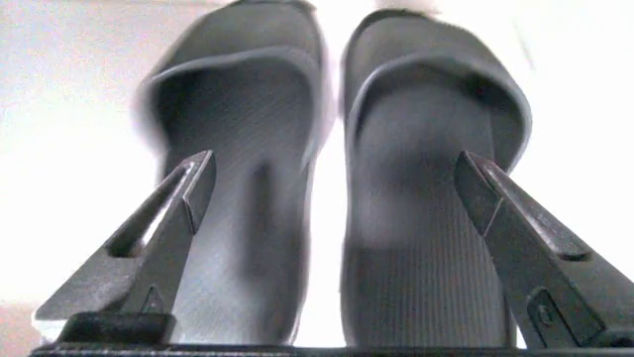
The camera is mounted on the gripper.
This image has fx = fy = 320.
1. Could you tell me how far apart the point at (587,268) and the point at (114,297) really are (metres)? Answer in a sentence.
Between the point at (587,268) and the point at (114,297), the distance is 0.099 metres.
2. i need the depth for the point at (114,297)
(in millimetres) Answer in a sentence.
The range from the camera to the point at (114,297) is 63 millimetres.
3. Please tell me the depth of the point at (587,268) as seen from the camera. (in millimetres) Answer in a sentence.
The camera sees the point at (587,268) at a depth of 70 millimetres.
